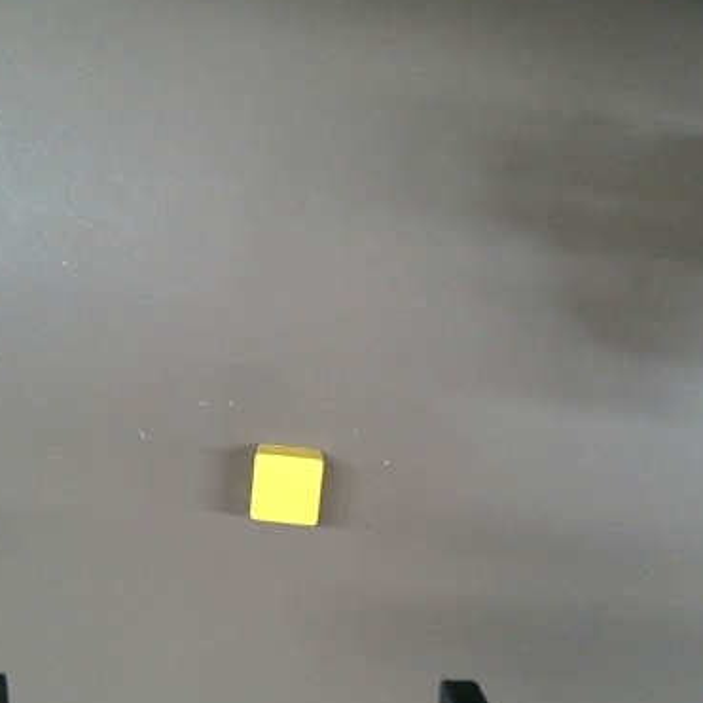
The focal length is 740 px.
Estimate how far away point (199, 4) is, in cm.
52.6
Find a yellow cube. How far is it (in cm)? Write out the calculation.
Position in the image: (288, 474)
Edge pixels: (283, 521), (290, 448)
Size in pixels = √((290 - 283)² + (521 - 448)²) = 73 px
Actual size ≈ 5.4 cm
Distance from the camera = focal length · actual size / size in pixels = 740 · 5.4 / 73 = 54.7 cm
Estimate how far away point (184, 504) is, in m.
0.58
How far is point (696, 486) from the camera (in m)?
0.57
